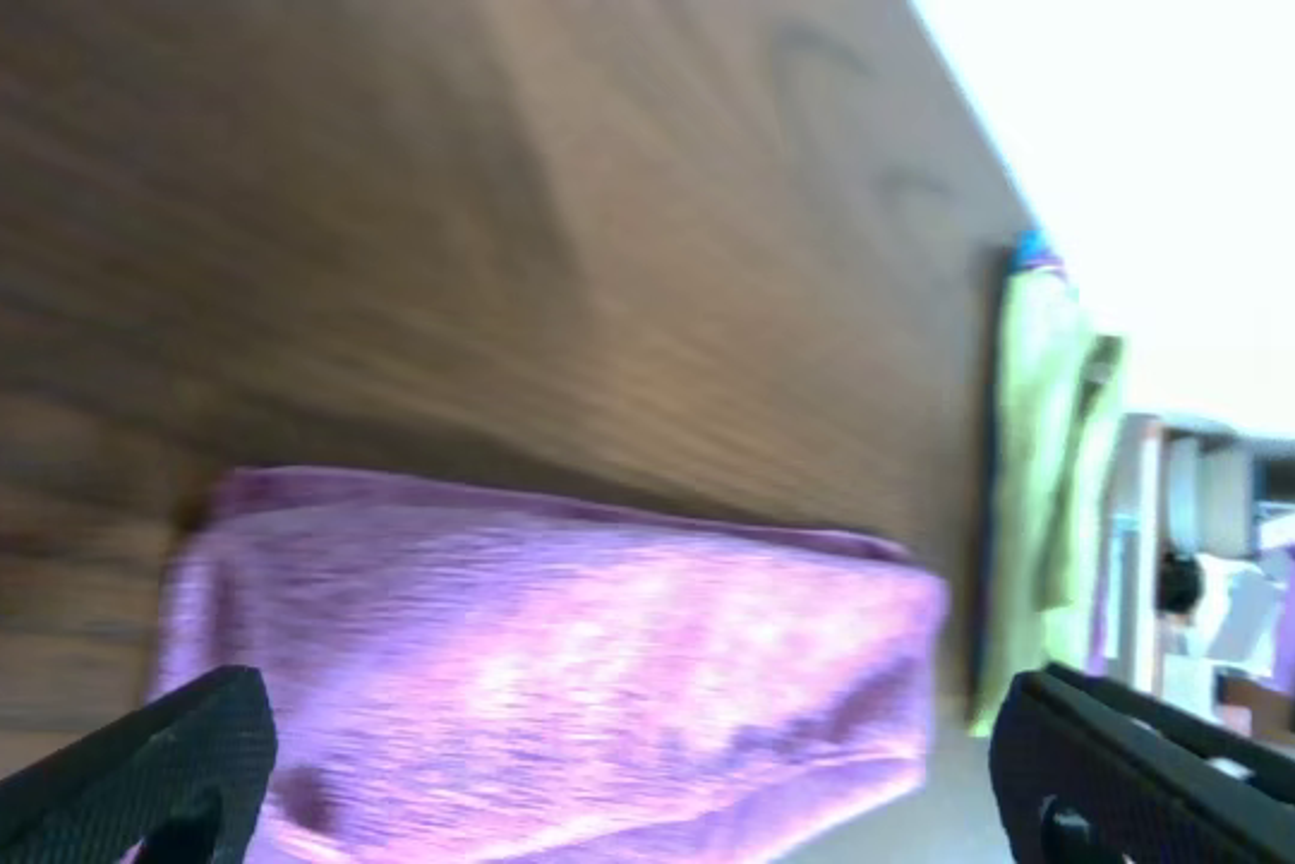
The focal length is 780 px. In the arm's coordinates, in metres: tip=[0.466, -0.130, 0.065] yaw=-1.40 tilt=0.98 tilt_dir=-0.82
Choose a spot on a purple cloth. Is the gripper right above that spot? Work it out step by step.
Purple cloth: pixel (583, 682)
Where the gripper would land: (318, 624)
Error right in the image ≈ 0.066 m
Error up in the image ≈ -0.025 m
Image right, in the arm's axes = (cos(yaw), sin(yaw)) = (cos(-1.40), sin(-1.40)) = (0.170, -0.985)
Image up, in the arm's axes = (-sin(yaw), cos(yaw)) = (0.985, 0.170)
Move = error right × image right + error up × image up = 0.066 × (0.170, -0.985) + (-0.025) × (0.985, 0.170) = (-0.013, -0.069) m
Target = tip + move = (0.466, -0.130) + (-0.013, -0.069) = (0.453, -0.199) m
Length of the move = √((-0.013)² + (-0.069)²) = 0.070 m
Lined up (within 0.02 m)? 0.070 ≥ 0.02, so no
